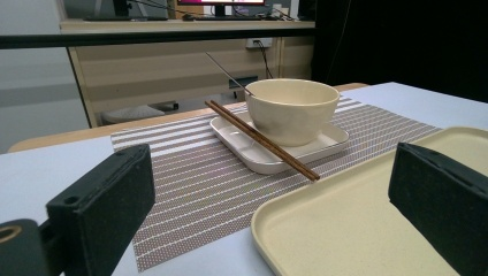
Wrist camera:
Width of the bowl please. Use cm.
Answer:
roughly 10.0 cm
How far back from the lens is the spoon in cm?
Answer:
roughly 141.5 cm
